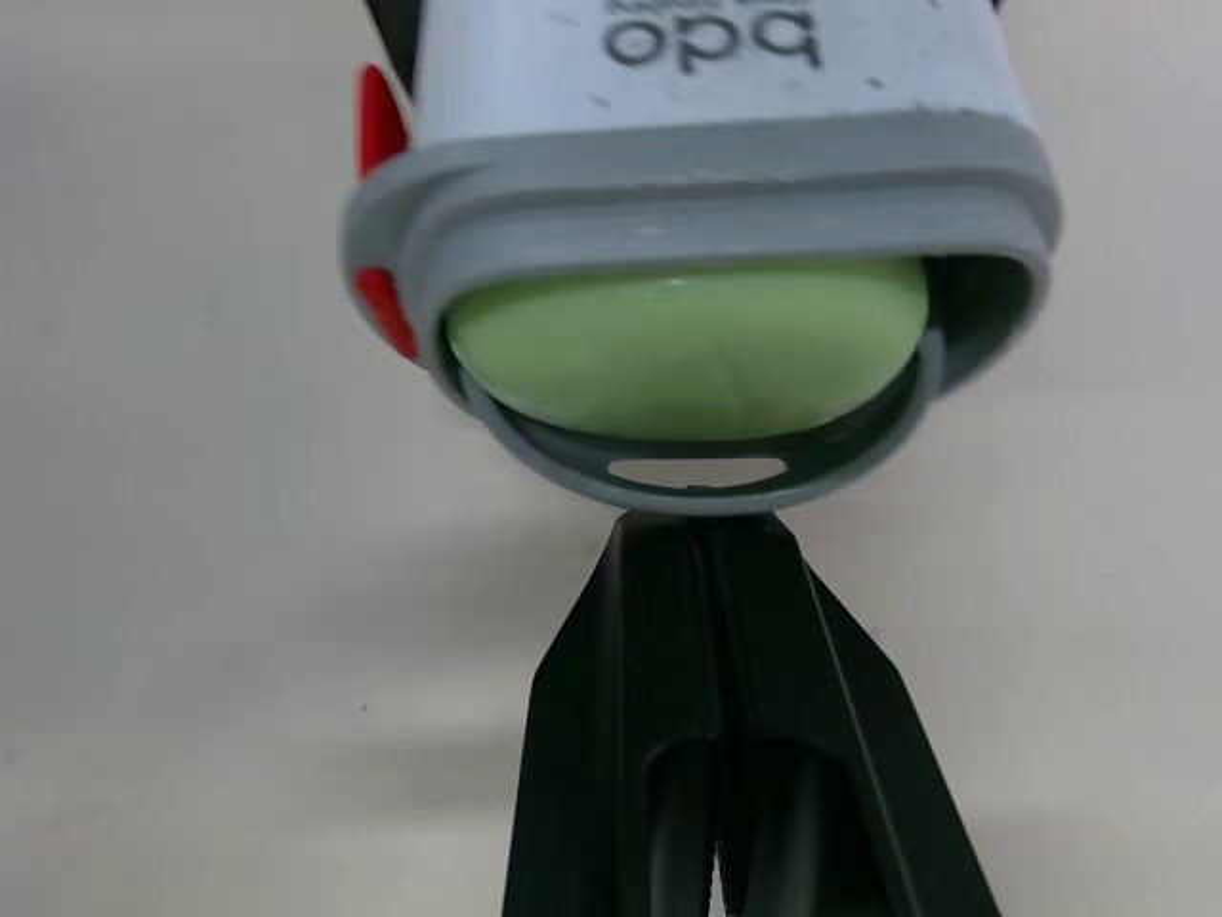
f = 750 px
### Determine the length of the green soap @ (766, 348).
1.7 inches

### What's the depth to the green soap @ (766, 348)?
2.7 inches

